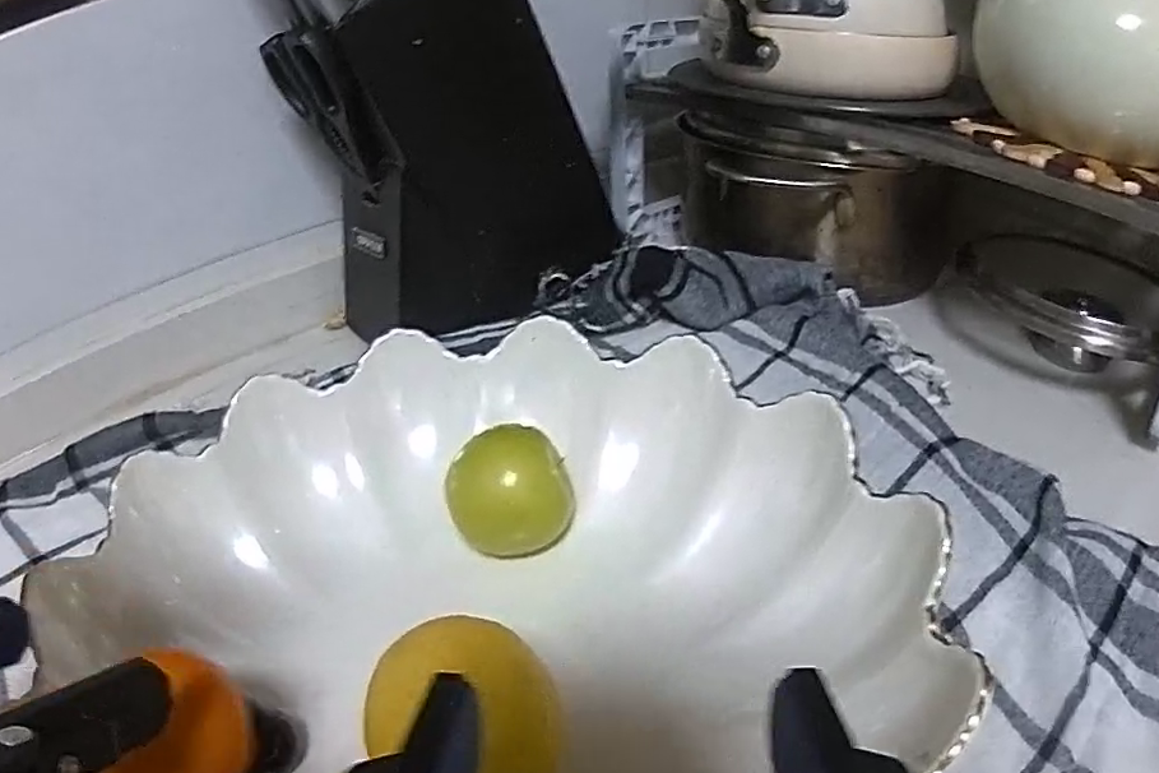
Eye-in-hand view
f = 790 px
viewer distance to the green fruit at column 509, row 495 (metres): 0.276
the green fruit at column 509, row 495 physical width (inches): 1.8
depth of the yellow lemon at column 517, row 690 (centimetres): 19.4
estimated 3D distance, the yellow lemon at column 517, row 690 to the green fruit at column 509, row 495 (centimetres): 9.7
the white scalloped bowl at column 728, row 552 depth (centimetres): 28.1
